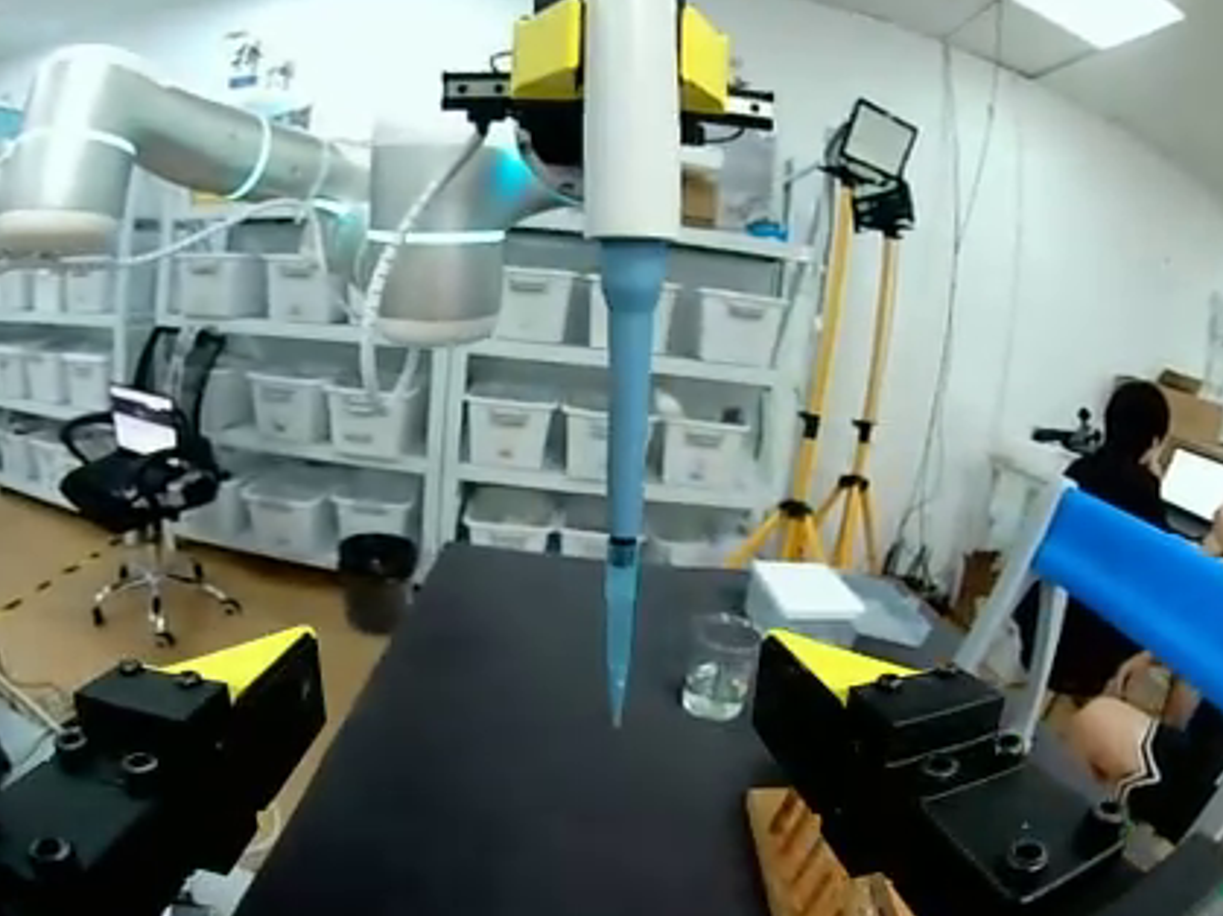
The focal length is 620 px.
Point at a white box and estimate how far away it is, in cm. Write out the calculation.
Position in the image: (509, 418)
Edges: (471, 421), (549, 431)
Apparent span = sqrt((549 - 471)^2 + (431 - 421)^2) = 79 px
Physical span: about 25.4 cm
Depth = focal length * physical span / apparent span = 620 * 25.4 / 79 = 199.3 cm
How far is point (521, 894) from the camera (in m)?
0.299
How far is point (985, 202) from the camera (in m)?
2.179
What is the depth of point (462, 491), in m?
2.214
